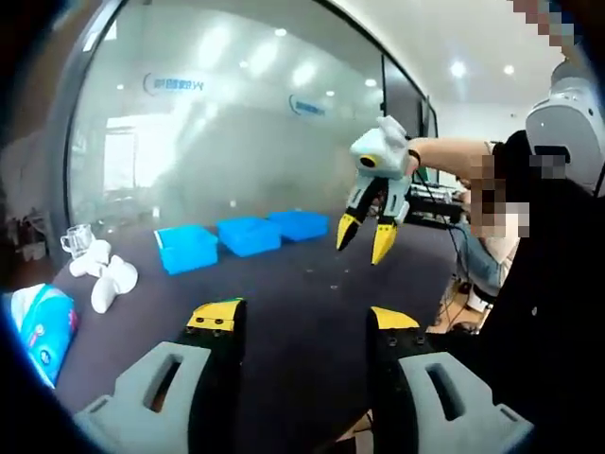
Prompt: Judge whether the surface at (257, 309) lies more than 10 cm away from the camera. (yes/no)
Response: yes

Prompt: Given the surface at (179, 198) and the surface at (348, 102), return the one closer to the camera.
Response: surface at (179, 198)

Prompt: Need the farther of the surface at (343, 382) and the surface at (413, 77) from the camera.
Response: surface at (413, 77)

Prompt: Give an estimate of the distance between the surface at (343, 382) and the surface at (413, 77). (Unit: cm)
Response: 296.9

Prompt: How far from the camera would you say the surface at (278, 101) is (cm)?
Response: 77.1

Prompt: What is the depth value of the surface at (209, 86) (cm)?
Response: 55.3

